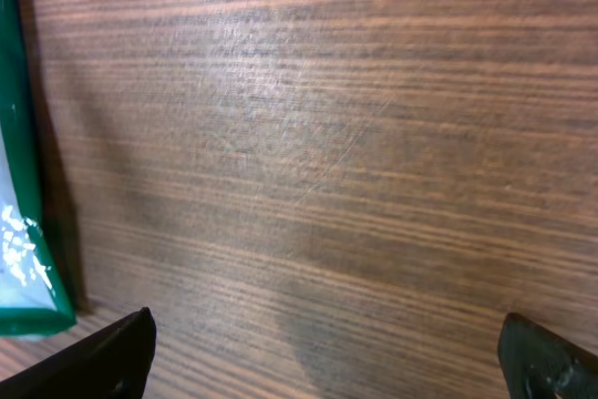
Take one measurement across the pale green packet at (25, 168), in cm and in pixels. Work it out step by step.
Real size ≈ 12.2 cm
Endpoints: (25, 61), (25, 335)
Size in pixels = 335 - 61 = 274 px
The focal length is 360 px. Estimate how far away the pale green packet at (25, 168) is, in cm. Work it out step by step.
Distance = focal length × real size / size in pixels = 360 × 12.2 / 274 = 16.0 cm
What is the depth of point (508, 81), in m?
0.089
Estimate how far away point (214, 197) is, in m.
0.128
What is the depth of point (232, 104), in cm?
12.0
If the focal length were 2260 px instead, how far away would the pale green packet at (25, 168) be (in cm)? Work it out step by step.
Distance = focal length × real size / size in pixels = 2260 × 12.2 / 274 = 100.6 cm
